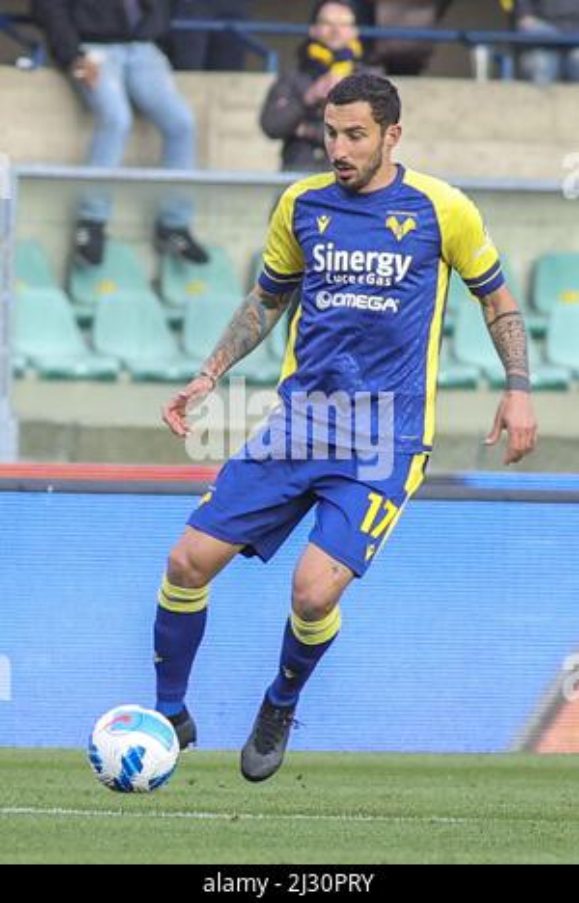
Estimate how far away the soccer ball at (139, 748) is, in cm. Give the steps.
Edges: (88, 748), (179, 748)
Physical span ≈ 27.7 cm
Span in the image = 179 − 88 = 91 px
Focal length ≈ 2190 px
Distance = focal length × physical span / span in the image = 2190 × 27.7 / 91 = 666.6 cm
